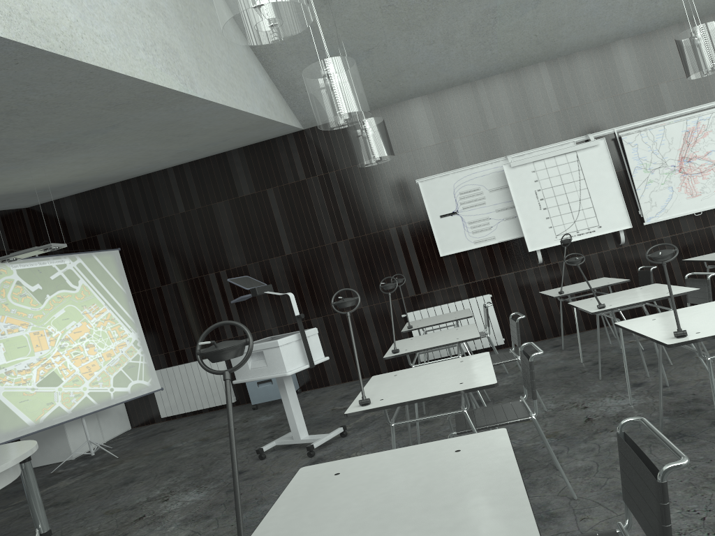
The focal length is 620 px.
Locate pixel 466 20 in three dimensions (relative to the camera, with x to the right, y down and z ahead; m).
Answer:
(1.15, -2.62, 6.54)

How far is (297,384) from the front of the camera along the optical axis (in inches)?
312

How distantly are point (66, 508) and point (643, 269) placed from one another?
6.45 metres

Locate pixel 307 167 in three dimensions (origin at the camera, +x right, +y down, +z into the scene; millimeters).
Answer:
(-638, -1280, 7911)

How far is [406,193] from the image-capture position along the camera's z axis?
25.3 ft

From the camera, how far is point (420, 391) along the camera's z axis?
2.87 meters

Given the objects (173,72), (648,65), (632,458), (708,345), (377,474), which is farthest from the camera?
(648,65)

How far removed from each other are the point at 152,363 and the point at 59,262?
5.30ft

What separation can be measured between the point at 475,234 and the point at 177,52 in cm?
445

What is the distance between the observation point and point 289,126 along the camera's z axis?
7.24 m

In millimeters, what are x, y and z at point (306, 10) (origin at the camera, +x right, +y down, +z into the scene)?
(-207, -1040, 2497)

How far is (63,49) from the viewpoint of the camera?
268 centimetres

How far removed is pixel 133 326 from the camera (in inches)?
295

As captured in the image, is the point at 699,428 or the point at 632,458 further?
the point at 699,428

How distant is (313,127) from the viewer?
7912mm

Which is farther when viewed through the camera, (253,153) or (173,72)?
(253,153)

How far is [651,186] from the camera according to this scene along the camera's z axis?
283 inches

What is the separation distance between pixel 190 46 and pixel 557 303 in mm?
5113

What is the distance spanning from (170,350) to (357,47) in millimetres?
4560

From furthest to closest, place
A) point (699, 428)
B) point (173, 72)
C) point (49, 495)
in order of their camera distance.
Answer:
point (49, 495)
point (173, 72)
point (699, 428)

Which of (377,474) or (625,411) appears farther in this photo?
(625,411)

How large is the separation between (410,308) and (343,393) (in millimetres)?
1387

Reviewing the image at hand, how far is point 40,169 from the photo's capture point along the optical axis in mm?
5545
